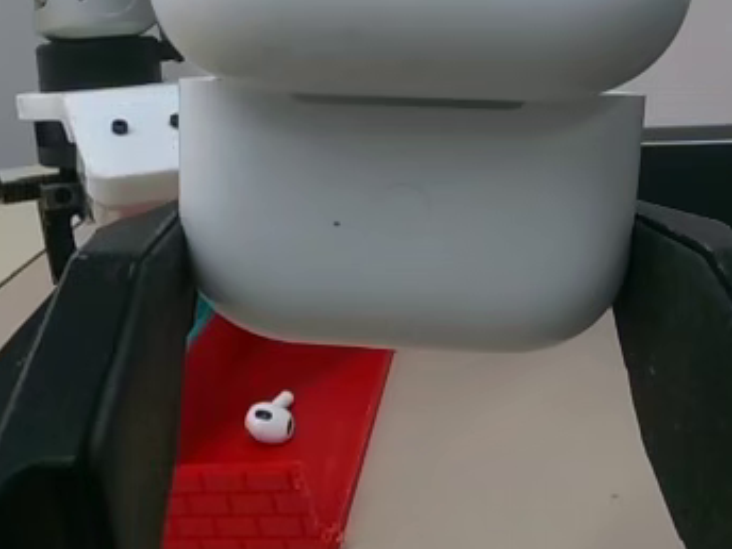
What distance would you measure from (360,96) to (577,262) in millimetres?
27

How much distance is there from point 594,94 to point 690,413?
3.1 centimetres

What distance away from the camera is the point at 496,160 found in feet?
0.276

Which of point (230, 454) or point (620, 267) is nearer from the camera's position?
point (620, 267)

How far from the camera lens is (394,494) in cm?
26.8

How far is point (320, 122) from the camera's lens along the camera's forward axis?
0.084m

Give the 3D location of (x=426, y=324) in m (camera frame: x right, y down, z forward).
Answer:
(0.006, 0.005, 0.090)

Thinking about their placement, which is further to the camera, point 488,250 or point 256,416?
point 256,416

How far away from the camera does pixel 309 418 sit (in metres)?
0.316

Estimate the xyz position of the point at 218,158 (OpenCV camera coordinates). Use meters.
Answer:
(-0.015, -0.012, 0.086)

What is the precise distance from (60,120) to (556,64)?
0.780ft

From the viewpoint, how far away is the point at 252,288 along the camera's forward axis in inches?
3.53

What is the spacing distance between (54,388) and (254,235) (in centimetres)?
3.0

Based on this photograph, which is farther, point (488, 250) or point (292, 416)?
point (292, 416)

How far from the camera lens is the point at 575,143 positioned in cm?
8.3

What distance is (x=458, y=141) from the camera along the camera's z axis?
8.4cm

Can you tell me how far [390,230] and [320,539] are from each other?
0.584 feet

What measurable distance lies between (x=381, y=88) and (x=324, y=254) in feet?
0.063

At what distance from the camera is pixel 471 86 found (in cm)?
7.7

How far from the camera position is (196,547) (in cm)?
25.6

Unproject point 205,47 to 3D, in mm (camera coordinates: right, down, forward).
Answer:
(-15, -21, 76)
